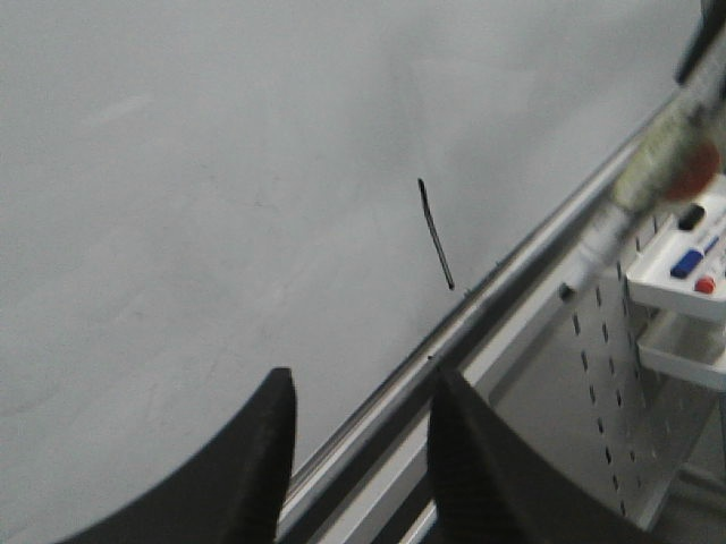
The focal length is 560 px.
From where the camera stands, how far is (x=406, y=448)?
13.17 inches

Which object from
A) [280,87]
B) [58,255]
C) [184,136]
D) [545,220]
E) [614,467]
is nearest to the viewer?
[58,255]

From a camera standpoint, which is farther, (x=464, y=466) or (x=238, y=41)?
(x=238, y=41)

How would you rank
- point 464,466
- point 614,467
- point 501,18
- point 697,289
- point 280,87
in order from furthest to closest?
point 614,467 → point 697,289 → point 501,18 → point 280,87 → point 464,466

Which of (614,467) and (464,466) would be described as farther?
(614,467)

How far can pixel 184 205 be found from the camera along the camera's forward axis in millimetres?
220

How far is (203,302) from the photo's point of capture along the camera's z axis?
230mm

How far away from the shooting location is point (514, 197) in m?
0.370

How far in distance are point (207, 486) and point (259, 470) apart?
0.065 feet

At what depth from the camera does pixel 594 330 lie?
1.608 ft

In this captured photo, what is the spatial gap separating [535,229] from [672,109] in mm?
201

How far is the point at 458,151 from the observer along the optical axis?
0.326 m

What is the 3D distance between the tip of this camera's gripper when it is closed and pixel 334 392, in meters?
0.175

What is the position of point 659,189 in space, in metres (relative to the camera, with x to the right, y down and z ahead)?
(0.106, -0.021, 0.202)

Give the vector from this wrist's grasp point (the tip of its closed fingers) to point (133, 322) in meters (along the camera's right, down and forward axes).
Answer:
(-0.087, -0.005, 0.096)

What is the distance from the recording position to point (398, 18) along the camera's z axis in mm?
282

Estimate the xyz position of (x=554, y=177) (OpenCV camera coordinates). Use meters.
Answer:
(0.135, -0.051, 0.399)

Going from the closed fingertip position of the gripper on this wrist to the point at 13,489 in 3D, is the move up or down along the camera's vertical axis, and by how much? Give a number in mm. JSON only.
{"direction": "down", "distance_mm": 49}

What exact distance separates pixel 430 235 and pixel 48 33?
0.205 m

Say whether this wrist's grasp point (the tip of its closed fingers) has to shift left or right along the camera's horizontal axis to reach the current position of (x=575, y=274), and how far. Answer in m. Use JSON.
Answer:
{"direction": "right", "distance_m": 0.084}

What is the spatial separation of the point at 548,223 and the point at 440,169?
0.122 metres

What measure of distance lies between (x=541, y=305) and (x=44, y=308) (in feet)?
1.045

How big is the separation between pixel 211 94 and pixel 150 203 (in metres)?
0.049

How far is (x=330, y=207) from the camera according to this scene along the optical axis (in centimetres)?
26.9

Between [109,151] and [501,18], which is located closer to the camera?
[109,151]

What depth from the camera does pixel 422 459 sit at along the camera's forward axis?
0.338 metres

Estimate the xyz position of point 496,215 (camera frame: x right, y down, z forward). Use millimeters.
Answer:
(85, -22, 359)
